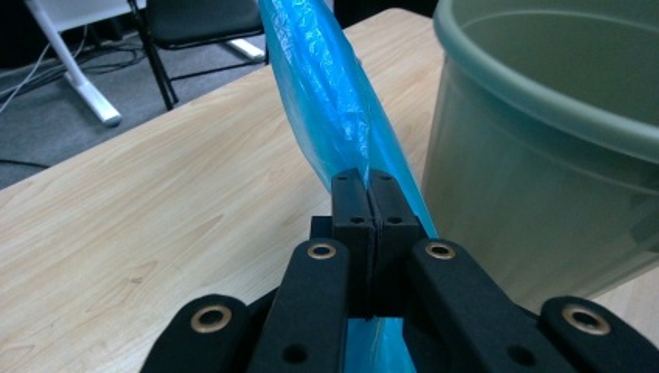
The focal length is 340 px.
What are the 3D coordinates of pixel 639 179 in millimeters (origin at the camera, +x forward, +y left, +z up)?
(136, -126, 3)

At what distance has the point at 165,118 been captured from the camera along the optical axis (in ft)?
1.446

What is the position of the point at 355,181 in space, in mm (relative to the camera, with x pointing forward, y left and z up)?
(109, -8, 2)

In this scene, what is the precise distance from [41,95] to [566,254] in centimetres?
202.7

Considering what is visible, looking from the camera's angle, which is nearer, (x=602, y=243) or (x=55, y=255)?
(x=602, y=243)

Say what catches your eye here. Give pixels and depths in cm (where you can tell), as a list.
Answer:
- green wall [544,163]: 15.8 cm
- blue film [327,86]

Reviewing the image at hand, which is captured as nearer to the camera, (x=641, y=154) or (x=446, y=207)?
(x=641, y=154)

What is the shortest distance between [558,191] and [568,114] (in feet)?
0.158

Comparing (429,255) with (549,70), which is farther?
(549,70)

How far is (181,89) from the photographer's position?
5.104 ft

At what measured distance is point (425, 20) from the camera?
0.654m

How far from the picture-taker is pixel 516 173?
174 millimetres

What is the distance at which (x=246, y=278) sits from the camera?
0.964 ft

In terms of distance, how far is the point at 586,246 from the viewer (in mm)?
179

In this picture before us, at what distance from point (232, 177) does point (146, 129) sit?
5.88 inches

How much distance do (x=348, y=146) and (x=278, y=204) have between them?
229 mm

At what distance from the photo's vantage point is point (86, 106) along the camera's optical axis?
1.478 meters

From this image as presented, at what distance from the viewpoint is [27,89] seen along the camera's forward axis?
5.053 feet
